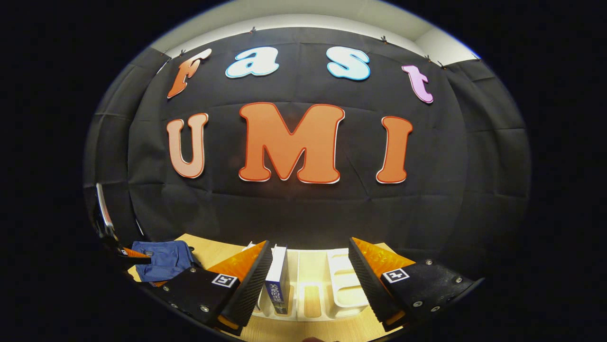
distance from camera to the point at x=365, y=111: 511 mm.
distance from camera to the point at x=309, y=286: 380 mm.
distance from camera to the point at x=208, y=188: 558 mm.
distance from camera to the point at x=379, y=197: 579 mm.
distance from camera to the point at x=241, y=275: 78 mm.
